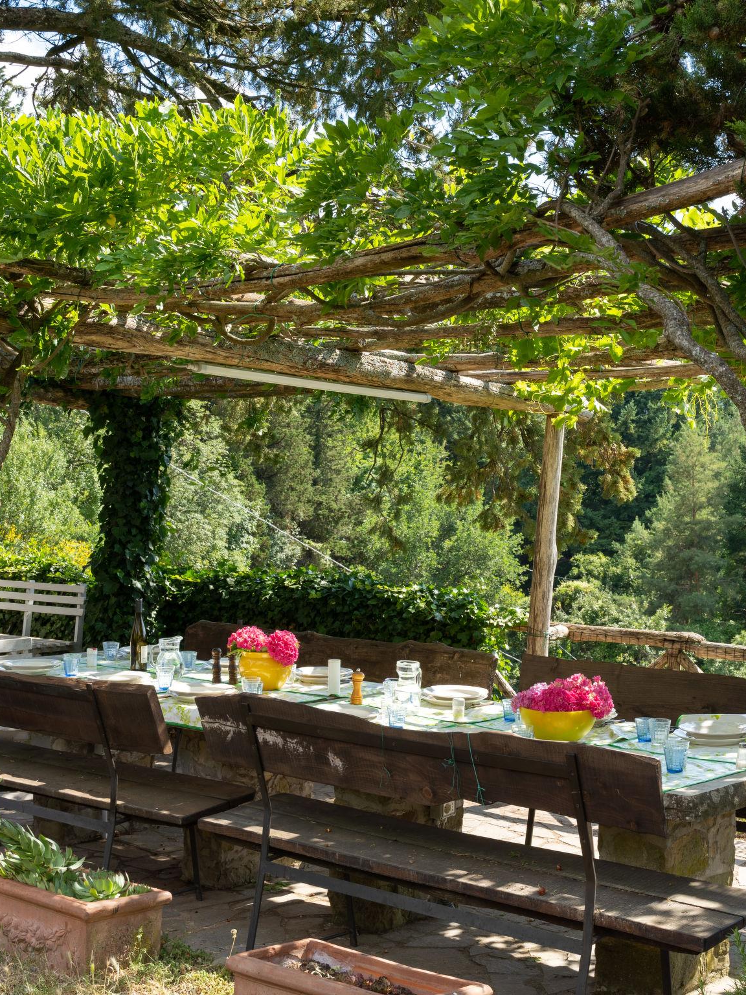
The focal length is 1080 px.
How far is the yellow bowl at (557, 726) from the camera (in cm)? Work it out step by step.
Endpoints: (521, 718), (595, 720)
Real size ≈ 26.4 cm
Size in the image = √((595 - 521)² + (720 - 718)²) = 74 px
Depth = focal length · real size / size in the image = 1080 · 26.4 / 74 = 385.3 cm
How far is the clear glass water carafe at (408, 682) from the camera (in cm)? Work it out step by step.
Endpoints: (408, 660), (408, 709)
Real size ≈ 20.3 cm
Size in the image = 709 - 660 = 49 px
Depth = focal length · real size / size in the image = 1080 · 20.3 / 49 = 447.4 cm
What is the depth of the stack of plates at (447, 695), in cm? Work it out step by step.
Endpoints: (421, 694), (487, 697)
Real size ≈ 29.0 cm
Size in the image = √((487 - 421)² + (697 - 694)²) = 66 px
Depth = focal length · real size / size in the image = 1080 · 29.0 / 66 = 474.5 cm
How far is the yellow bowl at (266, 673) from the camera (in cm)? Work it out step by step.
Endpoints: (238, 655), (286, 680)
Real size ≈ 24.5 cm
Size in the image = √((286 - 238)² + (680 - 655)²) = 54 px
Depth = focal length · real size / size in the image = 1080 · 24.5 / 54 = 490.0 cm
